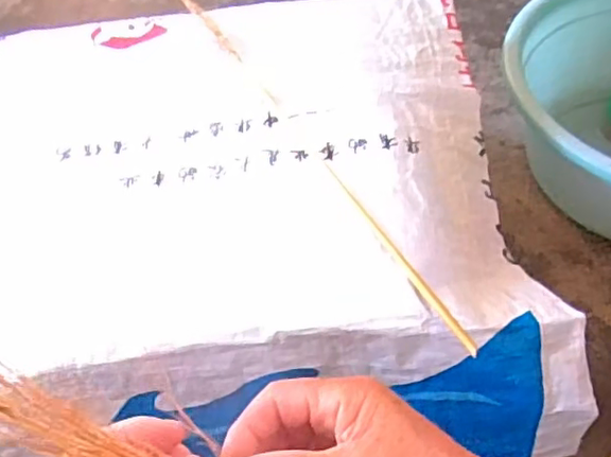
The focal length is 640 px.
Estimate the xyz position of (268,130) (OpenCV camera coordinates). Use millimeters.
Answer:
(-37, -99, 656)

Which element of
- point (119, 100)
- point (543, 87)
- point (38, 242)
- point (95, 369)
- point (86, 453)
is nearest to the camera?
point (86, 453)

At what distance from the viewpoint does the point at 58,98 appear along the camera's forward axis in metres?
0.715

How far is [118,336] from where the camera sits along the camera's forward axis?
21.12 inches

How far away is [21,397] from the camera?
0.799 ft

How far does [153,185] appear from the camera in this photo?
2.085ft

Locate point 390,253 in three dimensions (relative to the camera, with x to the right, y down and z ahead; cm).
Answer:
(7.5, 2.2, 55.9)

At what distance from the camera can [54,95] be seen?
0.716 m

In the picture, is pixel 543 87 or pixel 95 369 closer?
pixel 95 369

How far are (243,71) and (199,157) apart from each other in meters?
0.121

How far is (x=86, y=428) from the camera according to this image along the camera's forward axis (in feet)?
0.830

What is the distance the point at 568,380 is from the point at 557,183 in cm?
44.4

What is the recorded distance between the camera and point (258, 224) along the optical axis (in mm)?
596

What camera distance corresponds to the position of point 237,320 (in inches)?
21.06

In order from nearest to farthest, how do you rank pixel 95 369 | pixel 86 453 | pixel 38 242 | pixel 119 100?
1. pixel 86 453
2. pixel 95 369
3. pixel 38 242
4. pixel 119 100

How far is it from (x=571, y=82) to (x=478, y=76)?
0.526 feet

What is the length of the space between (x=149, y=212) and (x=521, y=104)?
1.593ft

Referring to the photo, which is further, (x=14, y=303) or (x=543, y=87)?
(x=543, y=87)

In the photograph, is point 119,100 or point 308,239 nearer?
point 308,239

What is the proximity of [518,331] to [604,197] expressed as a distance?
43.4 centimetres

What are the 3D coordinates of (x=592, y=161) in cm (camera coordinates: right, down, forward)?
(34.3, -8.0, 76.2)

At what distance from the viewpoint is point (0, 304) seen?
562mm

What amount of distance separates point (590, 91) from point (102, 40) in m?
0.729
